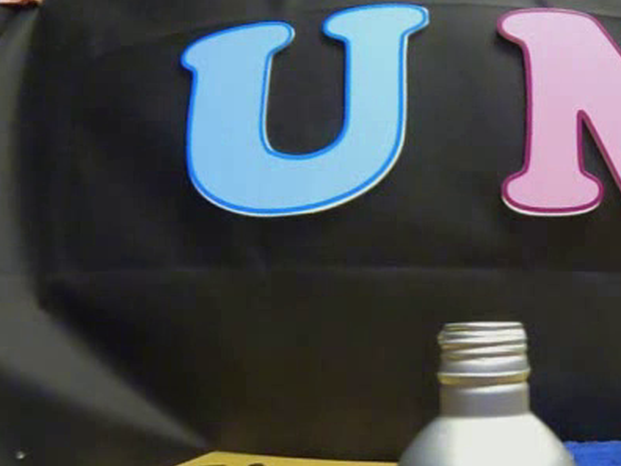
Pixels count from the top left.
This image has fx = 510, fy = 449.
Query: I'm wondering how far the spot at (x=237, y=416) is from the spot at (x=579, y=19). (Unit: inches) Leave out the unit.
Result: 29.9
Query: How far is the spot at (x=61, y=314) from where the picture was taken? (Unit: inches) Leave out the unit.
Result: 28.4
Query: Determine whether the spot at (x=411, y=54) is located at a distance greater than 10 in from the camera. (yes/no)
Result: yes
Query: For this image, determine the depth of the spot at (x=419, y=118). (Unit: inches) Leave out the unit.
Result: 23.3
